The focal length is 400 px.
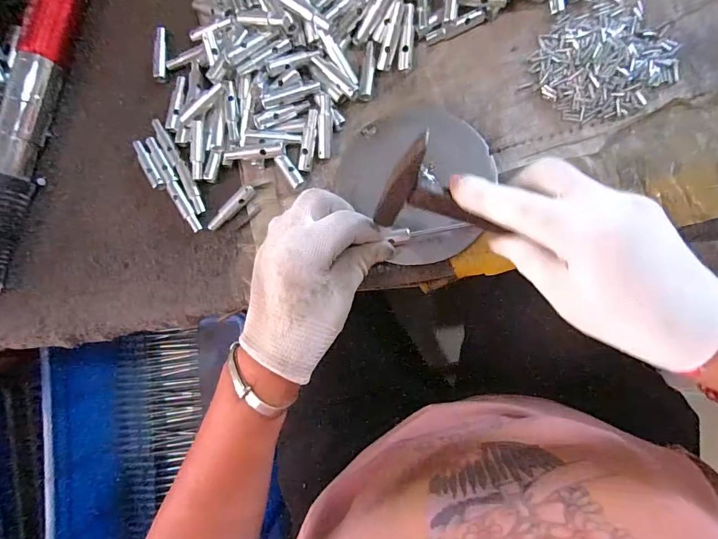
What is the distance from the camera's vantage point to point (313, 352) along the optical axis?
0.893 feet

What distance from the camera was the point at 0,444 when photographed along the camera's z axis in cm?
69.1

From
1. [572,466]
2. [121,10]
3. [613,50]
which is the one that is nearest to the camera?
[572,466]

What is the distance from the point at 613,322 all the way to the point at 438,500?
15.7 cm

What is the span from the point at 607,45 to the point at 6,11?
0.508 meters

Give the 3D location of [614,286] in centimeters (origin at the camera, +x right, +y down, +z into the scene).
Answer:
(13.7, 0.9, 21.5)

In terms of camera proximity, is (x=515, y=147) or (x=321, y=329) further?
(x=515, y=147)

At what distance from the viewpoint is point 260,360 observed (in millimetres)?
269

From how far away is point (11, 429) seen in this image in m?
0.708

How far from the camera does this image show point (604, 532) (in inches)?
8.51

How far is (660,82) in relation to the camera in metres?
0.311

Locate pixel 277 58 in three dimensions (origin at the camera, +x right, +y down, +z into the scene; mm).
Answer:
(-68, -176, 335)

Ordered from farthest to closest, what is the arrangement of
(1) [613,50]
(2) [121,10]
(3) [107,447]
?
(3) [107,447] > (2) [121,10] > (1) [613,50]

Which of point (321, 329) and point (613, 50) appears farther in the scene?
point (613, 50)

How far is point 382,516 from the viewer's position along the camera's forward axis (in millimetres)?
270

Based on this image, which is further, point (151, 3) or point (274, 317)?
point (151, 3)

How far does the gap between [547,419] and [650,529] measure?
0.114 meters

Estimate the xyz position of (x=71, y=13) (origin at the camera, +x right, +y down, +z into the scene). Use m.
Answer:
(-0.270, -0.241, 0.377)

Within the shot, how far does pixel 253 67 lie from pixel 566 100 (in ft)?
0.836

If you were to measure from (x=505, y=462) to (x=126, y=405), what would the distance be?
23.31 inches

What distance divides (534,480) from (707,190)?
247 millimetres

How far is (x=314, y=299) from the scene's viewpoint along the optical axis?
0.864 ft

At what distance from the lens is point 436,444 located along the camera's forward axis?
329 mm
